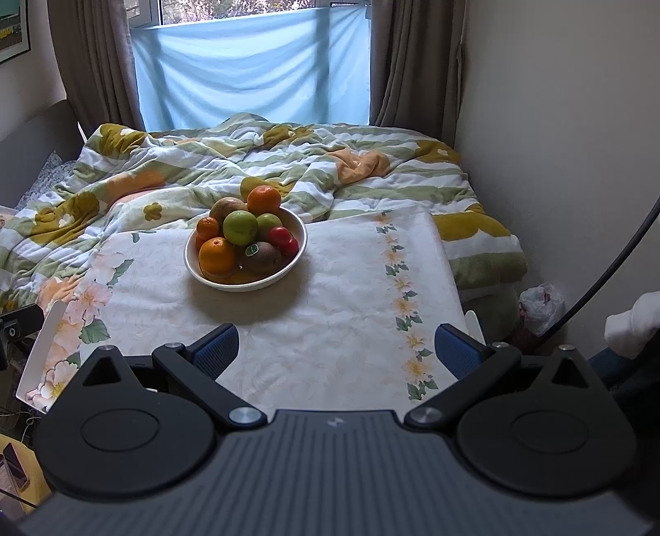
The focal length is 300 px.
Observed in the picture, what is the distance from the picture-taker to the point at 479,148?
113.6cm

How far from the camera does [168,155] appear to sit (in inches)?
37.30

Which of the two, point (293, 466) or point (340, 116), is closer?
point (293, 466)

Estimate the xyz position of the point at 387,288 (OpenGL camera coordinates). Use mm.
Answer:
(76, -51, -435)

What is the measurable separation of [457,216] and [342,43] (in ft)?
3.78

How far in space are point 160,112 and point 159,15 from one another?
0.59m

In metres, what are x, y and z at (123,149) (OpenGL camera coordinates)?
(-0.834, 0.413, -0.963)

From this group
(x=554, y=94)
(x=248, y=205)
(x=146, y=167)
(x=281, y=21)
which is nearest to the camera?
(x=248, y=205)

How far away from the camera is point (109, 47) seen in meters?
0.94

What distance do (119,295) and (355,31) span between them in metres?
1.51

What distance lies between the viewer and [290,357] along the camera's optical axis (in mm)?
355

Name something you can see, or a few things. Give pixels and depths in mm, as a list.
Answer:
- wall (556, 164): 683 mm
- plastic bag (540, 305): 711 mm

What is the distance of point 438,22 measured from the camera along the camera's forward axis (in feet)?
3.43

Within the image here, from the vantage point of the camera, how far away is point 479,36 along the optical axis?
933 millimetres

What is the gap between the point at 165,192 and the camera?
0.87 m

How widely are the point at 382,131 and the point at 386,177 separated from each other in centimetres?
40.3

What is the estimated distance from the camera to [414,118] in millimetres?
1413

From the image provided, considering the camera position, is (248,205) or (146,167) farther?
(146,167)
